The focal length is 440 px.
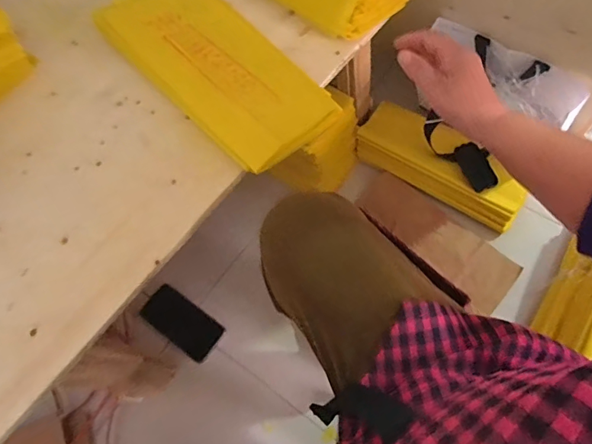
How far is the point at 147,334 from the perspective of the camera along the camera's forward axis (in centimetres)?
92.5

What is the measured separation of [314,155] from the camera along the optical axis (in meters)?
0.913

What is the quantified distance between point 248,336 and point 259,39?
0.549 metres

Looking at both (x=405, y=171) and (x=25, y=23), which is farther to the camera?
(x=405, y=171)

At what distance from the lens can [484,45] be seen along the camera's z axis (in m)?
0.828

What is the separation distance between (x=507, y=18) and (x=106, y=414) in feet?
3.333

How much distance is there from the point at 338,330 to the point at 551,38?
0.632 meters

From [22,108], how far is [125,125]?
0.166 m

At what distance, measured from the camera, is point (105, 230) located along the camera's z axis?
566mm

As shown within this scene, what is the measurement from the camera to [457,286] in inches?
33.88

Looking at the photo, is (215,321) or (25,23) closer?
(25,23)

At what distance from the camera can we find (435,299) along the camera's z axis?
44.4 cm

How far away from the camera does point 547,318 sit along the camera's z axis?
0.774 metres

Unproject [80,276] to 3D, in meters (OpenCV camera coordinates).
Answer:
(-0.240, 0.059, 0.543)

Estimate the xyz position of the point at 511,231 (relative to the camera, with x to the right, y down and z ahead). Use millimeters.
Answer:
(444, 18, 868)

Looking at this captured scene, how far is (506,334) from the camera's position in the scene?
1.360 ft

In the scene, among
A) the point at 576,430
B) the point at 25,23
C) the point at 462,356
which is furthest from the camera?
the point at 25,23

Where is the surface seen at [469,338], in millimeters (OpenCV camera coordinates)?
(170, 112, 420)

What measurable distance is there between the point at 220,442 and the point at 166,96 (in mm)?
593

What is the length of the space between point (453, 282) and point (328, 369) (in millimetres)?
469

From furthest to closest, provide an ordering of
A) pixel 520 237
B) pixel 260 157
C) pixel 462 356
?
pixel 520 237
pixel 260 157
pixel 462 356

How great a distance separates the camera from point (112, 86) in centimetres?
66.5

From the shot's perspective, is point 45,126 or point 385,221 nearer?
point 45,126
